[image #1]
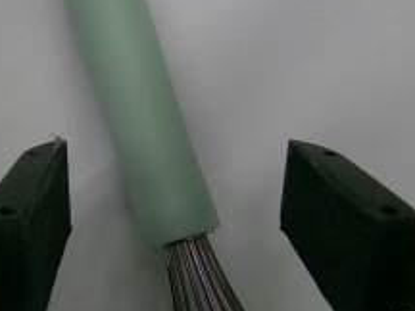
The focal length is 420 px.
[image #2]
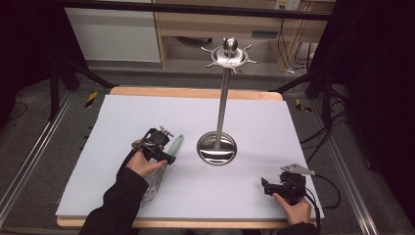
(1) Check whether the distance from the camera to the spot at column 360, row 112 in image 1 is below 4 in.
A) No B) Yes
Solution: A) No
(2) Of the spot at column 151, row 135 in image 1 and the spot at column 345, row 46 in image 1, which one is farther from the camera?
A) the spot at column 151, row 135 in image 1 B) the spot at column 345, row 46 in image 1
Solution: B) the spot at column 345, row 46 in image 1
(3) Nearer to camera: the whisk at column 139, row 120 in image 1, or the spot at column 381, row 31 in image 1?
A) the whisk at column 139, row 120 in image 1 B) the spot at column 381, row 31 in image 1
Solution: A) the whisk at column 139, row 120 in image 1
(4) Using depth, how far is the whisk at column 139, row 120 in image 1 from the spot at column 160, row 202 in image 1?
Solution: 0.9 in
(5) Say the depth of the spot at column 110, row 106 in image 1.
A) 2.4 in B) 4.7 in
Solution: B) 4.7 in
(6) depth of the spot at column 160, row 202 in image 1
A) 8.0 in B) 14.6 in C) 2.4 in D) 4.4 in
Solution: D) 4.4 in
